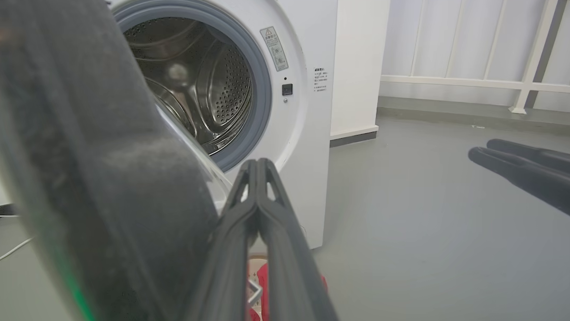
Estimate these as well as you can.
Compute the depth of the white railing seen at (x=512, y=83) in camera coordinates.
156.8cm or so.

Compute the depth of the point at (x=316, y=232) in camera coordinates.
72.1cm or so.

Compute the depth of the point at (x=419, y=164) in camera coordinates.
120.6cm or so.

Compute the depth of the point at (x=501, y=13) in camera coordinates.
144.6cm or so.

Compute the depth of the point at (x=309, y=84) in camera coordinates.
51.2cm or so.

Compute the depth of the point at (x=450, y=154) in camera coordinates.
128.0cm or so.

